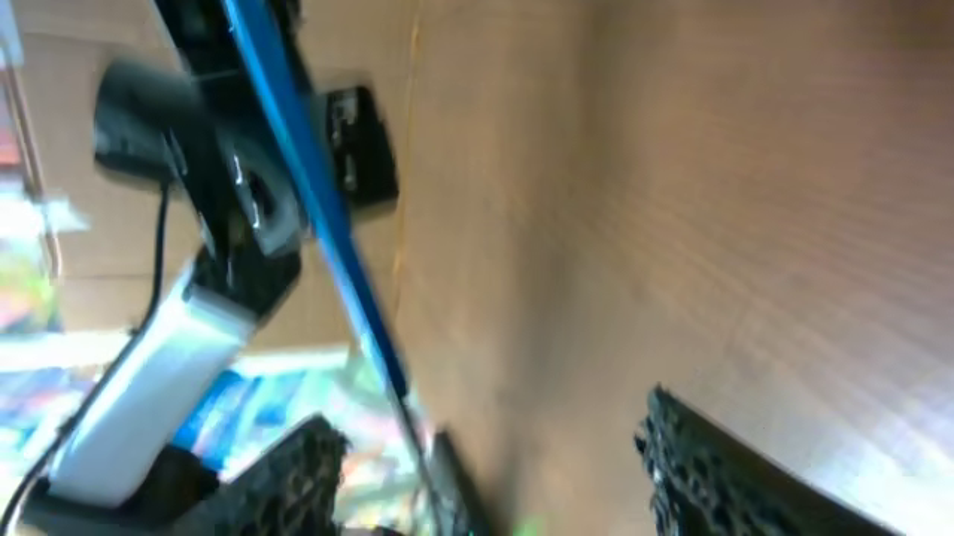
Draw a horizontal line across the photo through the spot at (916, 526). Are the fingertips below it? no
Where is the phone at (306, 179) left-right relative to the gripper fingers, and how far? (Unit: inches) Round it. left 2 in
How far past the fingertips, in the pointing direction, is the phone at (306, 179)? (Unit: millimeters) 69 mm
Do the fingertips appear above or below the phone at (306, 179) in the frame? below
